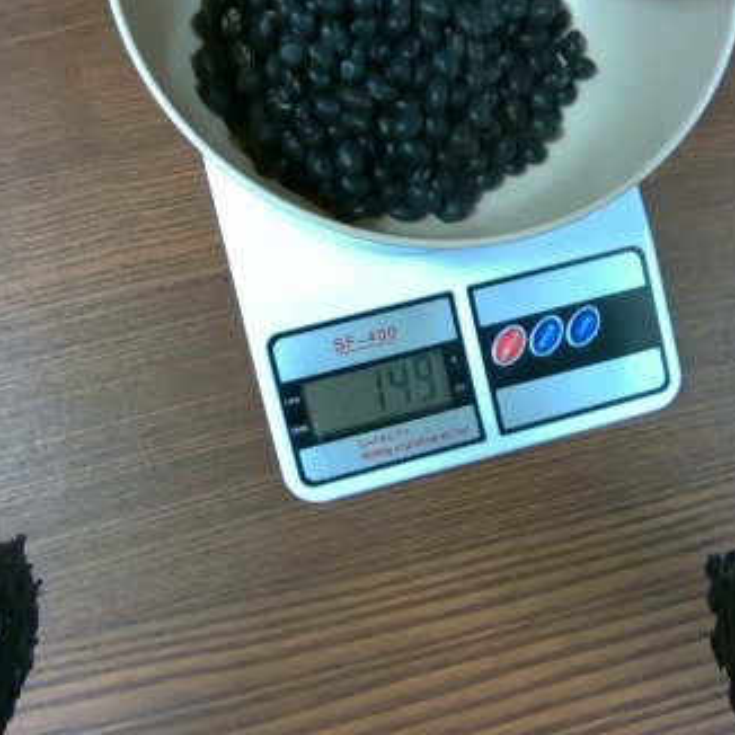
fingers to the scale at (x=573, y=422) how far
0.187 m
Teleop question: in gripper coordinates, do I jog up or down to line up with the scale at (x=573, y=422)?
down
